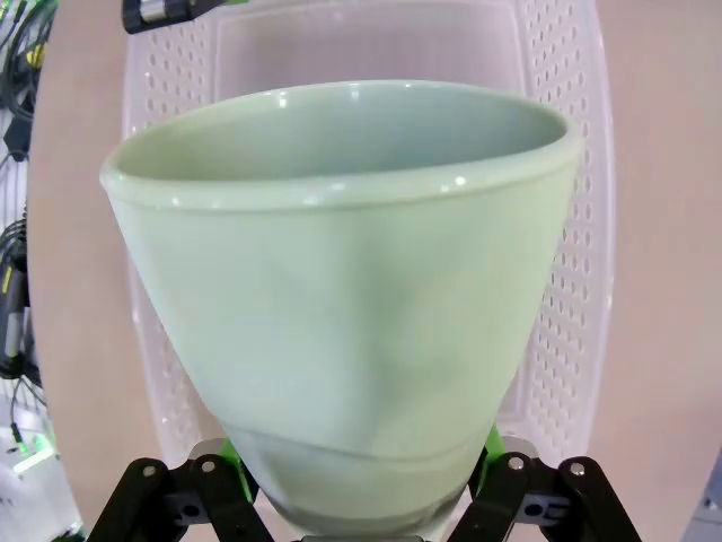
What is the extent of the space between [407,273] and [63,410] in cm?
37.1

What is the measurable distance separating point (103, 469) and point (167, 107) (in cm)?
30.3

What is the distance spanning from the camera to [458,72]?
21.2 cm

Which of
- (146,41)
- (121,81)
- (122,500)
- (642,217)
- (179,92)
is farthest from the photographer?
(121,81)

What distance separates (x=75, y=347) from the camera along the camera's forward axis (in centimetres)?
26.8

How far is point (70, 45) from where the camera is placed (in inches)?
9.12

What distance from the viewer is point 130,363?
0.26 meters

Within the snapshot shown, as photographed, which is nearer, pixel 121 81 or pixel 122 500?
pixel 122 500

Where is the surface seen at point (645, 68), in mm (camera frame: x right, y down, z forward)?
(185, -144, 195)

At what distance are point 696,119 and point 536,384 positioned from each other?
0.21 metres

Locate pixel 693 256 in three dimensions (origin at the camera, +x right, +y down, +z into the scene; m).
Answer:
(0.220, -0.020, 0.210)

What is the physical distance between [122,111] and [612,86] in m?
0.33

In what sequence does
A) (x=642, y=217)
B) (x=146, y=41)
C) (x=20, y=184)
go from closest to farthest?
(x=146, y=41)
(x=642, y=217)
(x=20, y=184)

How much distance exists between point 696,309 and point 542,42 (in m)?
0.20

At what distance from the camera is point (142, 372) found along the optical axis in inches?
10.34

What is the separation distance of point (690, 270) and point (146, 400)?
1.299 feet

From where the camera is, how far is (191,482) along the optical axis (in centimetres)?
8.8

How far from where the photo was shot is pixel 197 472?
3.57 inches

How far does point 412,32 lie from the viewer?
211 millimetres

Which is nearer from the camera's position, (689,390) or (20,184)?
(689,390)

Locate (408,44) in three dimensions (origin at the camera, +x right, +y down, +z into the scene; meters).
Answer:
(0.027, -0.143, 0.212)

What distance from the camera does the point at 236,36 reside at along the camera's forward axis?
22.1 cm

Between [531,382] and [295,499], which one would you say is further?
[531,382]
